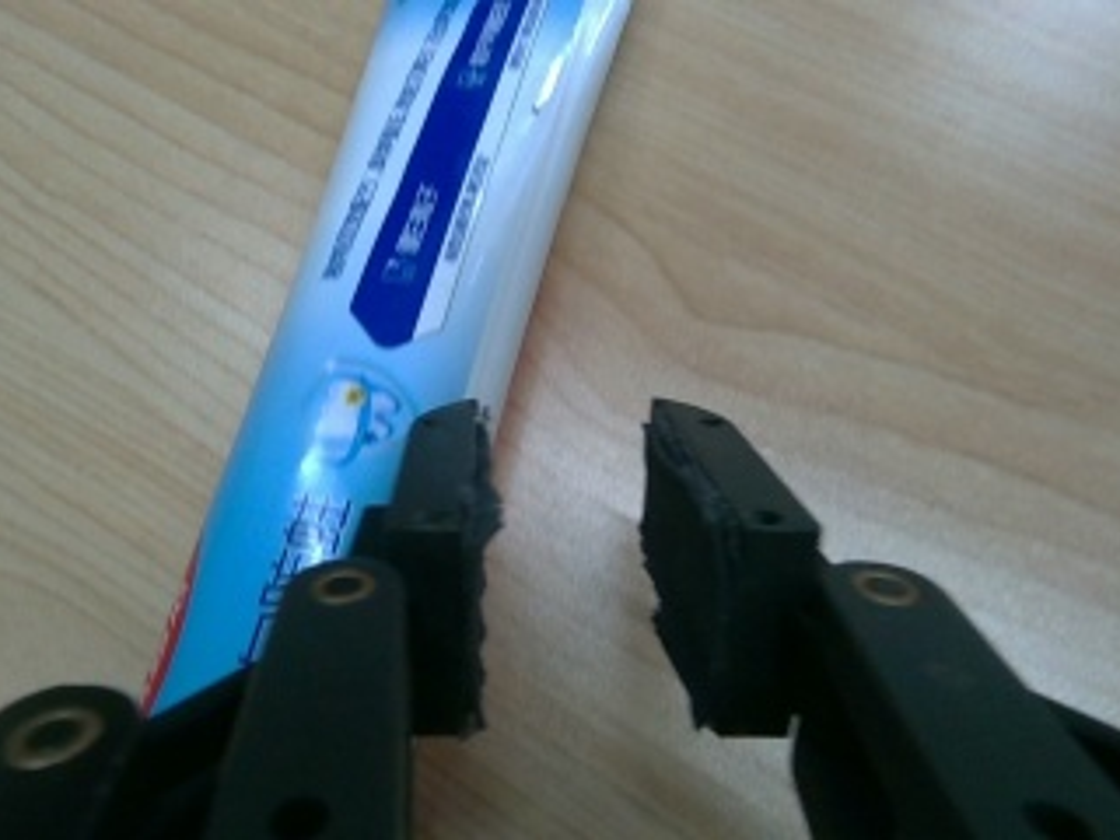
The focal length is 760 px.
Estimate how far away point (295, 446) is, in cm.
10.9
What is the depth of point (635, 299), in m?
0.15
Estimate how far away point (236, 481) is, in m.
0.11
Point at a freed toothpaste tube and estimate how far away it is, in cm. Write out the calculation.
Pixel: (393, 341)
Edges: (283, 319), (500, 396)
Size in pixels = sqrt((500 - 283)^2 + (396 - 319)^2) = 230 px
Physical size ≈ 3.7 cm
Distance from the camera = focal length * physical size / size in pixels = 760 * 3.7 / 230 = 12.2 cm
